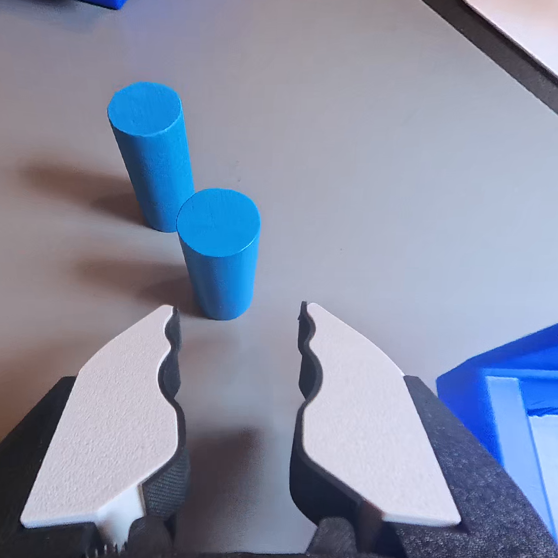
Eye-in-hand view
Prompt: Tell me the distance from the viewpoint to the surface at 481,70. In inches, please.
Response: It's 11.2 in away.

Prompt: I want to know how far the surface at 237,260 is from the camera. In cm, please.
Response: Close to 12.9 cm.

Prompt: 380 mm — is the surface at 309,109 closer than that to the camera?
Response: yes

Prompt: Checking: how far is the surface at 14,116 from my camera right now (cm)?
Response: Maybe 22.1 cm.

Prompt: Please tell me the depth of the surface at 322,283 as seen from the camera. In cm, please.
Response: The surface at 322,283 sits about 19.3 cm away.

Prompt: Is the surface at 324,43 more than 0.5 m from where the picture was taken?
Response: no

